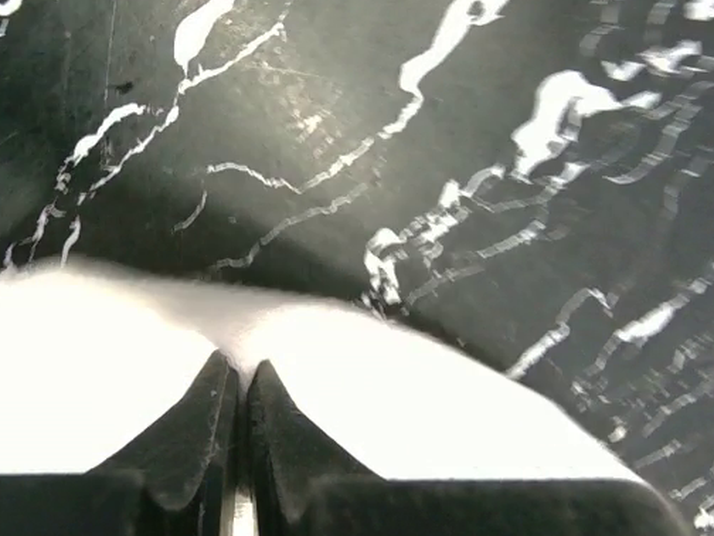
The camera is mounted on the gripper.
What depth would a depth sensor at the camera report for the point at (489, 370) in cm? Tell me briefly. -> Roughly 27.9 cm.
As seen in the photo, which lies farther from the camera: the point at (680, 488) or the point at (257, 104)? Tell me briefly. -> The point at (680, 488) sits farther back.
For the point at (340, 219) and the point at (53, 278), how much farther from the camera is the first in cm? Tell me briefly. -> Just about 3.4 cm.
the point at (486, 26) or the point at (581, 148) nearer to camera
Tell me briefly. -> The point at (486, 26) is the nearer one.
